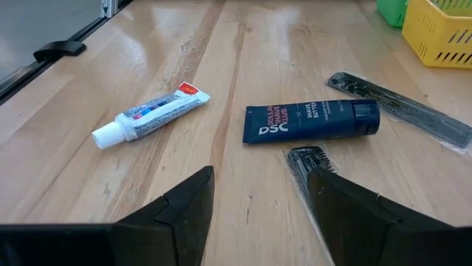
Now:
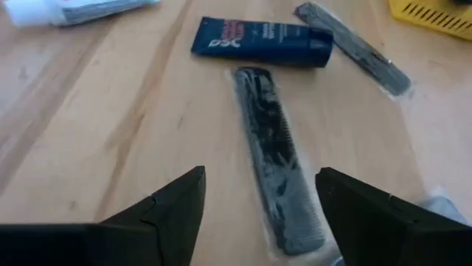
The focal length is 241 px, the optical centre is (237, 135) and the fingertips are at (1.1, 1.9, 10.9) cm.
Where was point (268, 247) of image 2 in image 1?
out of view
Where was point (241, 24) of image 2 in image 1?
[283, 107]
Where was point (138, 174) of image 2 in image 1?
out of view
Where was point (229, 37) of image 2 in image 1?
[276, 122]
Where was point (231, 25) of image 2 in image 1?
[274, 110]
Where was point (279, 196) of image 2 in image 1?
out of view
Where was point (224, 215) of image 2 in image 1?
out of view
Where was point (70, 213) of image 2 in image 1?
out of view
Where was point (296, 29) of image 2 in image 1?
[338, 105]
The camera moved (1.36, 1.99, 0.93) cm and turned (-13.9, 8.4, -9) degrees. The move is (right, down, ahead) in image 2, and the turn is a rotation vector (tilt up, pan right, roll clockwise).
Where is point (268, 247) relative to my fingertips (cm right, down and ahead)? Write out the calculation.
Match in image 1: out of view, so can't triangulate
Depth by eye ≈ 12.2 cm
Right of the camera = (x - centre x) * depth / focal length = (268 - 237) * 12.2 / 241 = 1.6 cm
Down from the camera = (y - centre y) * depth / focal length = (247 - 135) * 12.2 / 241 = 5.7 cm
Offset = (right, down, depth) - fingertips = (1.6, 5.7, 12.2) - (1.1, 1.9, 10.9) = (0.5, 3.8, 1.3) cm
Would closing now pinch that exact spot? no
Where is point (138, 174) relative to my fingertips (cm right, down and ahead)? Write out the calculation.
Match in image 1: out of view, so can't triangulate
Depth by eye ≈ 12.9 cm
Right of the camera = (x - centre x) * depth / focal length = (138 - 237) * 12.9 / 241 = -5.3 cm
Down from the camera = (y - centre y) * depth / focal length = (174 - 135) * 12.9 / 241 = 2.1 cm
Offset = (right, down, depth) - fingertips = (-5.3, 2.1, 12.9) - (1.1, 1.9, 10.9) = (-6.4, 0.2, 2.0) cm
Would closing now pinch that exact spot? no
